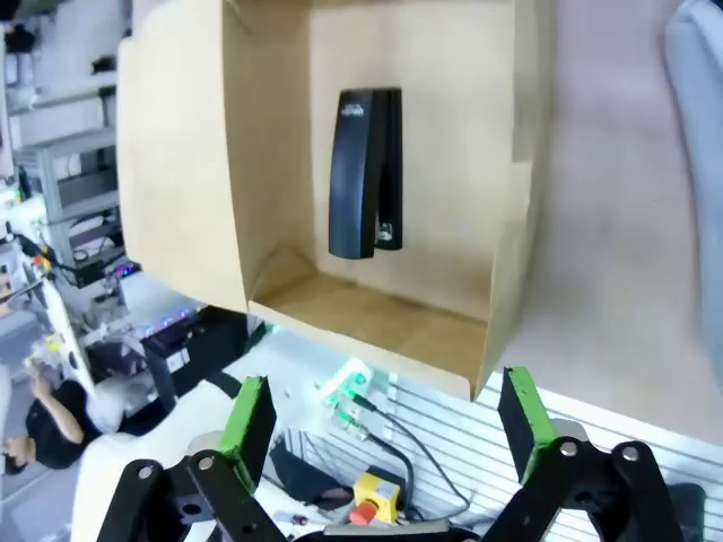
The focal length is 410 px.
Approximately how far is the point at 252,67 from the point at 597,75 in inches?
8.55

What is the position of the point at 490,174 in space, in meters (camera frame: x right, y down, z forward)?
(0.079, -0.066, 0.248)

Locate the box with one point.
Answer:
[496, 283]

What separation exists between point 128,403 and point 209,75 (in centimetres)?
231.6

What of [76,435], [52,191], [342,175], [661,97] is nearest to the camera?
[661,97]

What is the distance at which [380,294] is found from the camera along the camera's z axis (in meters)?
0.326

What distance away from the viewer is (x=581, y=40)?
186 millimetres

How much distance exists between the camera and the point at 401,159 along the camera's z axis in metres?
0.277

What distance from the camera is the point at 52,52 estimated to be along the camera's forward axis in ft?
7.305

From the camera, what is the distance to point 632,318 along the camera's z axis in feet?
0.747

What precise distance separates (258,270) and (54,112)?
2.796m

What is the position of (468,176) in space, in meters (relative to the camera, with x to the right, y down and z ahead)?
(0.066, -0.066, 0.257)

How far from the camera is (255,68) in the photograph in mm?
247

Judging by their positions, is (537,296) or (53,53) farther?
(53,53)

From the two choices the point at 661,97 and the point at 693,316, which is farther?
the point at 693,316

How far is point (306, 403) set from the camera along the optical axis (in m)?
0.497

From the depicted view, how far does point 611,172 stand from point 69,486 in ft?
12.348

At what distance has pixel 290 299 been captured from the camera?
12.07 inches
